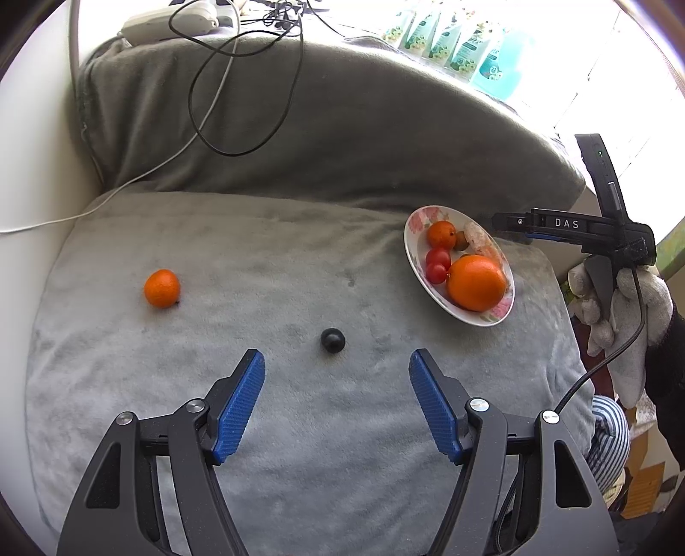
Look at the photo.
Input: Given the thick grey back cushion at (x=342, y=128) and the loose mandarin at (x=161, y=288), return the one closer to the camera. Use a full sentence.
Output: Of the two, the thick grey back cushion at (x=342, y=128) and the loose mandarin at (x=161, y=288), the one nearest the camera is the loose mandarin.
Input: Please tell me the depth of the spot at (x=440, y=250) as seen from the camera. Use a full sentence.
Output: From the look of it, the spot at (x=440, y=250) is 30.0 centimeters from the camera.
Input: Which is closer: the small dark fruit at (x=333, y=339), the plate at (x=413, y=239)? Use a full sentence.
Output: Checking the small dark fruit at (x=333, y=339) against the plate at (x=413, y=239), the one with less depth is the small dark fruit.
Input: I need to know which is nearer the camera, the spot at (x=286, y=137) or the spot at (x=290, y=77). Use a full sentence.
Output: Comparing the spot at (x=286, y=137) and the spot at (x=290, y=77), the smaller distance from the camera belongs to the spot at (x=290, y=77).
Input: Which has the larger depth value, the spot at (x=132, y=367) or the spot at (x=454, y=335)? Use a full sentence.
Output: Between the spot at (x=454, y=335) and the spot at (x=132, y=367), the one that lies farther from the camera is the spot at (x=454, y=335).
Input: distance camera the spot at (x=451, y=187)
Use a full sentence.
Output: From the look of it, the spot at (x=451, y=187) is 34.7 centimeters from the camera.
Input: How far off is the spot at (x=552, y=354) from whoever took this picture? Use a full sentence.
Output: The picture puts the spot at (x=552, y=354) at a depth of 30.6 centimeters.
